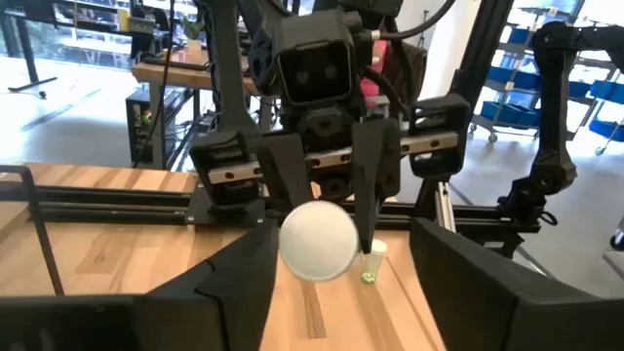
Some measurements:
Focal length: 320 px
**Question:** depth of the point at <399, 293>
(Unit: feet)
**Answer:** 1.5

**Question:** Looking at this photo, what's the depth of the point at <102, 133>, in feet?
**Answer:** 8.4

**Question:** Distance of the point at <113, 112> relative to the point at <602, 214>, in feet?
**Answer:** 15.1

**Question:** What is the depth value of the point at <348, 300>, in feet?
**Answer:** 1.4

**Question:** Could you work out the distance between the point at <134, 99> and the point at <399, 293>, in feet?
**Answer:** 7.8

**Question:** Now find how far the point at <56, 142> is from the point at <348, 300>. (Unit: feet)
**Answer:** 9.0

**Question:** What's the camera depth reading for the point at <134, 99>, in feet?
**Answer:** 7.3

